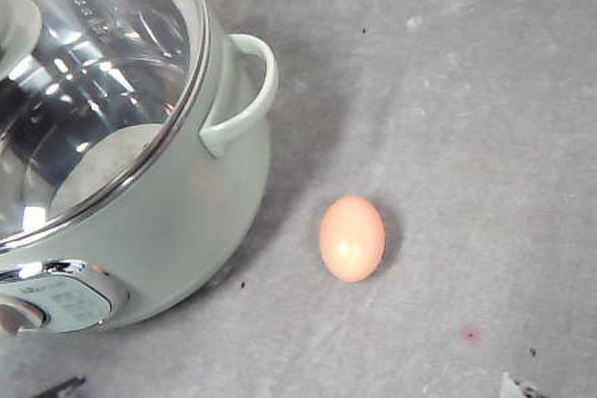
* **width (the egg):** 0.042 meters.
* **closer: the pot or the egg:** The pot.
